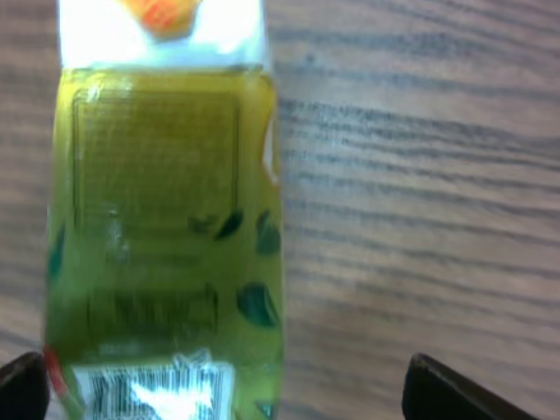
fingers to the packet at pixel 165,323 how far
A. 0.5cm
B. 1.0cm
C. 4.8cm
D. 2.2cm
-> D
